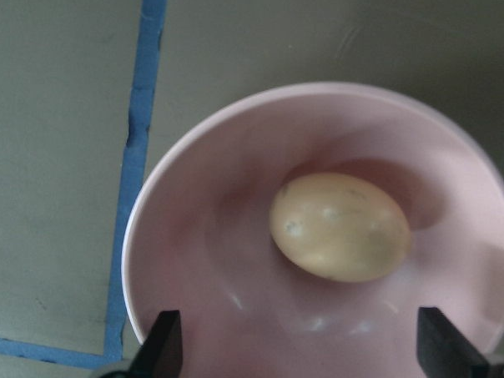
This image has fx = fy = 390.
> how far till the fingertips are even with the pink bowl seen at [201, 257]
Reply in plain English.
The axial distance from the jaws to the pink bowl seen at [201, 257] is 1.0 cm.
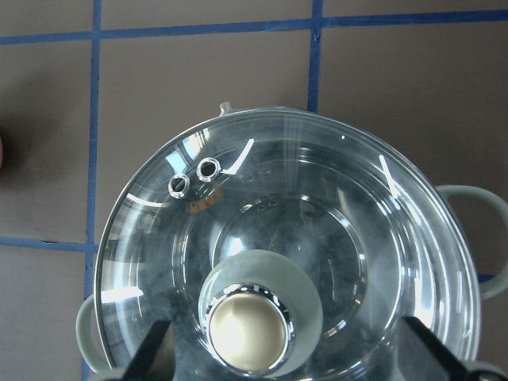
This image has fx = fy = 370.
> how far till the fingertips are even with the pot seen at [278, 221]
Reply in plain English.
The axial distance from the jaws to the pot seen at [278, 221] is 15.8 cm.
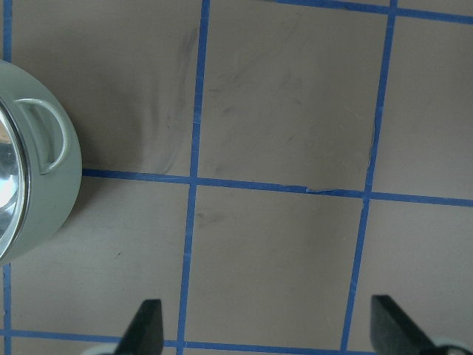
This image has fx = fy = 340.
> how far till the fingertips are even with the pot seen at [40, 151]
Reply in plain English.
The axial distance from the jaws to the pot seen at [40, 151] is 17.5 cm.
